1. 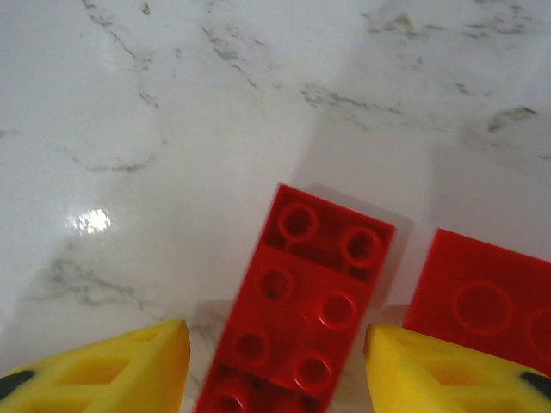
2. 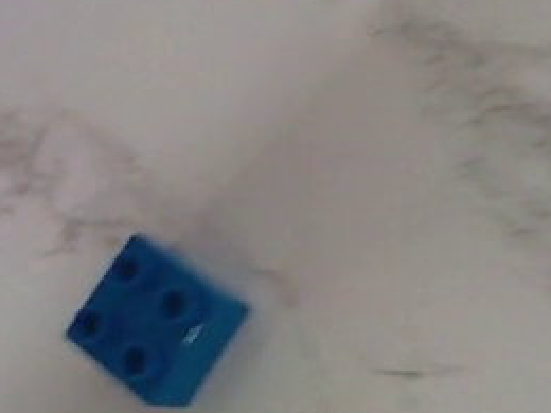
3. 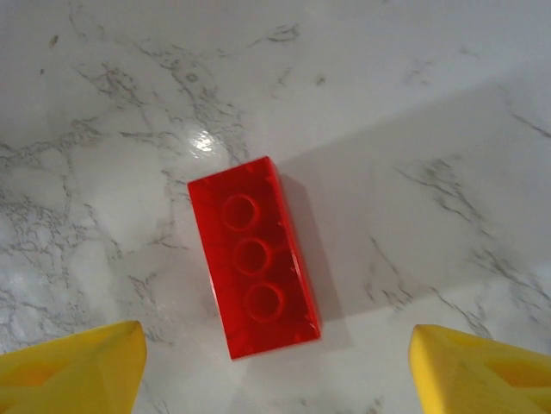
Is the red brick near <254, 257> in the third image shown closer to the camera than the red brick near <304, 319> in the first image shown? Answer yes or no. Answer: No.
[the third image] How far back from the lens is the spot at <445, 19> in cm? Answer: 13.2
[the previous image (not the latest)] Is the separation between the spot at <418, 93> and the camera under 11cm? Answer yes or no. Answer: No.
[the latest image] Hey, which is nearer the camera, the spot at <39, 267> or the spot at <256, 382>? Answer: spot at <256, 382>
